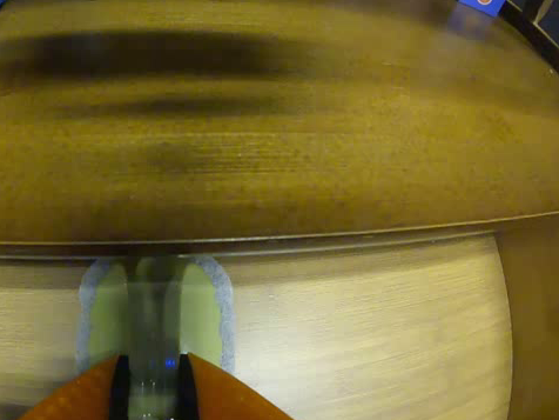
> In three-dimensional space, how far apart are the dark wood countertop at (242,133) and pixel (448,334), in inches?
roughly 8.5in
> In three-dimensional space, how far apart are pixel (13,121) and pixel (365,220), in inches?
roughly 4.0in
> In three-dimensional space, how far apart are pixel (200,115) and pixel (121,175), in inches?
roughly 1.2in
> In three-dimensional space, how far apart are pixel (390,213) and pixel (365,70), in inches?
roughly 2.6in
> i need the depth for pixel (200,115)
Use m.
I'd say 0.103m.
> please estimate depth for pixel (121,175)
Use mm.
About 89mm from the camera.
